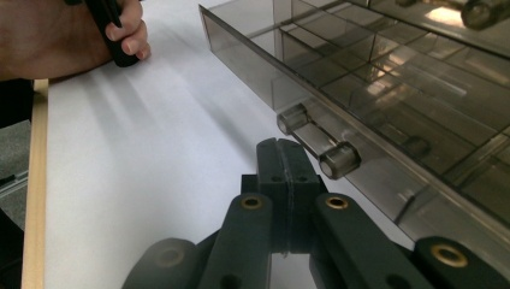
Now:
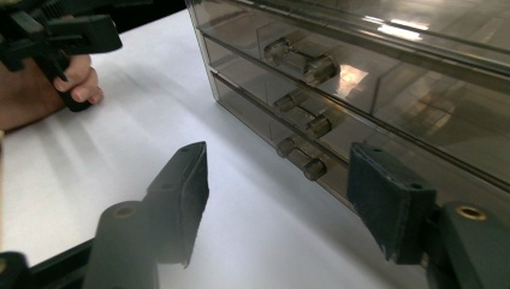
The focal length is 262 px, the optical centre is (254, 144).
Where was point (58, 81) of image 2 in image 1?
[110, 27]
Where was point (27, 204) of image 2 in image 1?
[72, 155]
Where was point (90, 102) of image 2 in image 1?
[138, 58]
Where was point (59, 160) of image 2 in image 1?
[105, 114]
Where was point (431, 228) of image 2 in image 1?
on the gripper
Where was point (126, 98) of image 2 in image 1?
[175, 57]
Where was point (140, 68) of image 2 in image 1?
[189, 27]
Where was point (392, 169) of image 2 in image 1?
on the gripper
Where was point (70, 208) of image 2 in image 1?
[117, 165]
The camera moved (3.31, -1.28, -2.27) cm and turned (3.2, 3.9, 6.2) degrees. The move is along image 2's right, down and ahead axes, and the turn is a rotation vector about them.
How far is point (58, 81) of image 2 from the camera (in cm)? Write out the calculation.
Same point in image 1: (110, 27)
Lens distortion: small
Without the rotation = (110, 27) rotated by (-3.2, -3.9, -6.2) degrees = (78, 57)
Shift in y = 57 - 81 = -24 px
Pixels from centre = 57 - 144 = -87 px
Depth = (focal length * move down - pixels from centre * move ahead) / shift = (262 * (-1.28) - (-87) * (-2.27)) / (-24) = (-335.36 - 197.49) / (-24) = -532.85 / (-24) = 22.2 cm
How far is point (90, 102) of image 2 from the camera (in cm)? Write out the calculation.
Same point in image 1: (138, 58)
Lens distortion: small
Without the rotation = (138, 58) rotated by (-3.2, -3.9, -6.2) degrees = (110, 85)
Shift in x = 110 - 90 = 20 px
Pixels from centre = 110 - 254 = -144 px
Depth = (focal length * move right - pixels from centre * move ahead) / shift = (262 * 3.31 - (-144) * (-2.27)) / 20 = (867.22 - 326.88) / 20 = 540.34 / 20 = 27.0 cm
